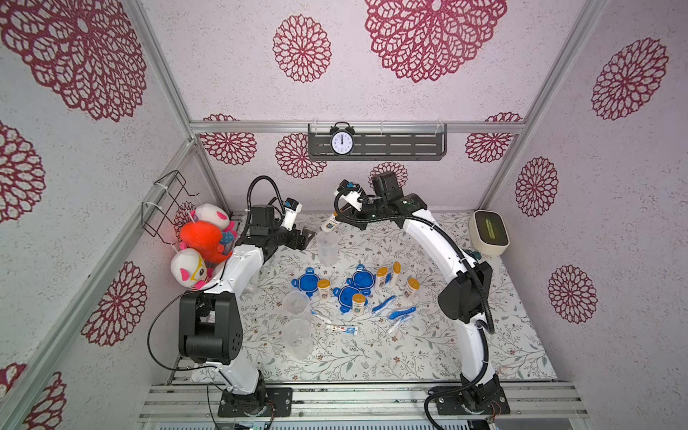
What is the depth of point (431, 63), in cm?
81.5
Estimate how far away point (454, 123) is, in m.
0.947
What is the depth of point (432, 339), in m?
0.875
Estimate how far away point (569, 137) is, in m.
0.797
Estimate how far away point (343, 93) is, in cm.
87.5
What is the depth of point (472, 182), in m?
1.160
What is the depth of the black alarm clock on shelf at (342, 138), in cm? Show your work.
Edges: (342, 121), (342, 156)
Real size ≈ 12.5 cm
Size in the image = 156 − 121 = 35 px
Focal length ≈ 270 px
Depth = focal length × real size / size in the image = 270 × 12.5 / 35 = 96.4 cm
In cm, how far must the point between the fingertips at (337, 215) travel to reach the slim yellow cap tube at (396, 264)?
27.1
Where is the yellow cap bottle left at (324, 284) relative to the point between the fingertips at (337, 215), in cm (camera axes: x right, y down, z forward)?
-4.4, 22.4, 2.2
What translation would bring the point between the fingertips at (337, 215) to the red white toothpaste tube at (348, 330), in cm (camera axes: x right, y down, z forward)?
3.6, 37.6, 2.9
